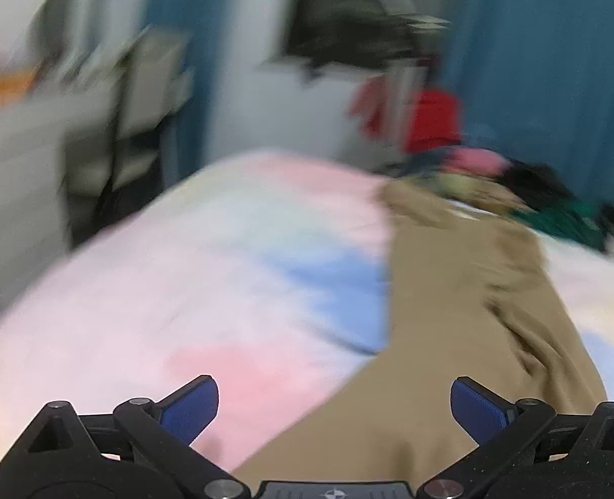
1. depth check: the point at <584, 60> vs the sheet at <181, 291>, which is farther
point at <584, 60>
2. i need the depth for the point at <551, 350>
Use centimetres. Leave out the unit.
30.2
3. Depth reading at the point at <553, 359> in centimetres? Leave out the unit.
28.9
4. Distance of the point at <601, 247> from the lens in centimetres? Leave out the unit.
102.1
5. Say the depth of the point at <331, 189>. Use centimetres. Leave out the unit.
59.2
